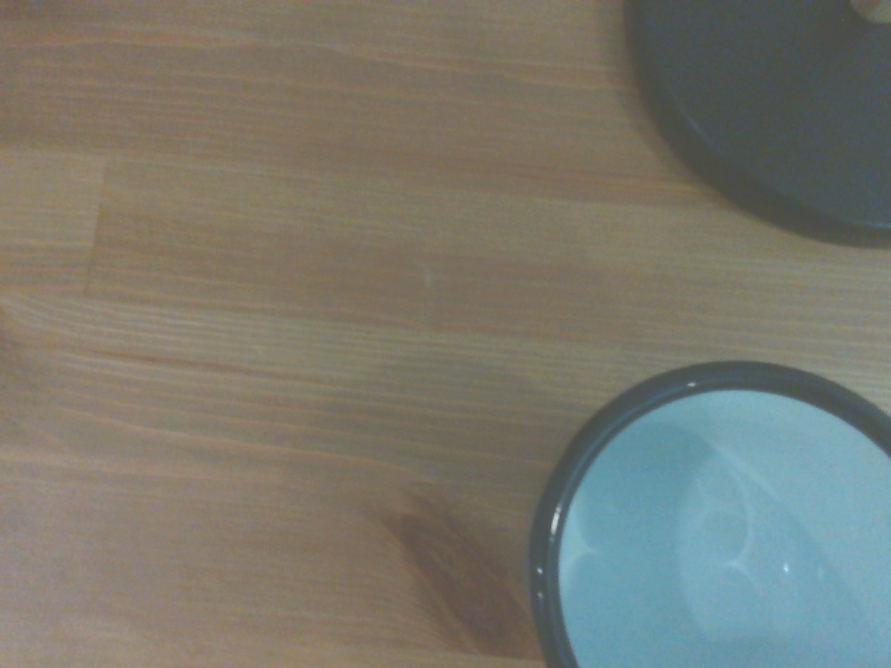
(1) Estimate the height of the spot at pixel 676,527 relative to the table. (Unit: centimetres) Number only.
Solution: 2.4
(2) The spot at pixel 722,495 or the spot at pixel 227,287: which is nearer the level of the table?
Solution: spot at pixel 227,287
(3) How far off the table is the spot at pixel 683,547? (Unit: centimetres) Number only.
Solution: 2.3
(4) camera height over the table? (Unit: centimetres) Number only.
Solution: 25.2
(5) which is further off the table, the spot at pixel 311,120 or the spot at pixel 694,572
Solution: spot at pixel 694,572
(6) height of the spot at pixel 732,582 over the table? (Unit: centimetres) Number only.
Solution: 2.1
